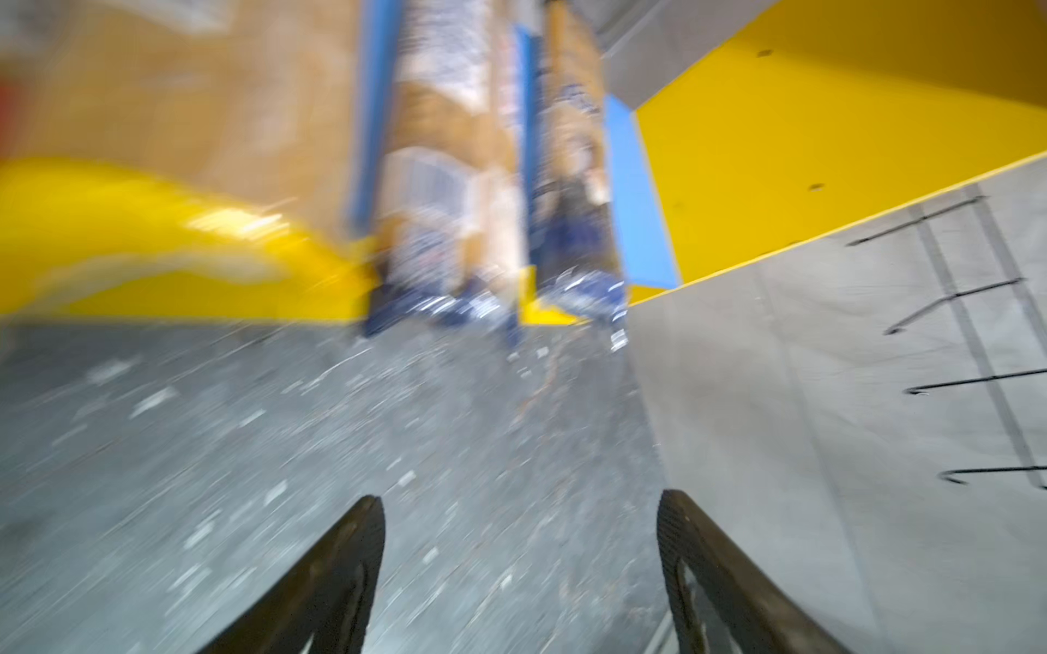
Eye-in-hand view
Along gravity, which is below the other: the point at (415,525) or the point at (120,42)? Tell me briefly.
It's the point at (415,525).
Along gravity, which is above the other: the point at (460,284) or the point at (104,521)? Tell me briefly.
It's the point at (460,284).
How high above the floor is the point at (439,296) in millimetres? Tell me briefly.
Its height is 170 mm.
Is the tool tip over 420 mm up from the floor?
No.
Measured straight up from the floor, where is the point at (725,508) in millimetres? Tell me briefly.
Its height is 40 mm.
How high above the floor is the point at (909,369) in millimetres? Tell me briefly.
Its height is 279 mm.
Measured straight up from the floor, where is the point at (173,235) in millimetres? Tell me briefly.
It's 169 mm up.
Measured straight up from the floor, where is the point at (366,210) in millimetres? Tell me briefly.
Its height is 152 mm.
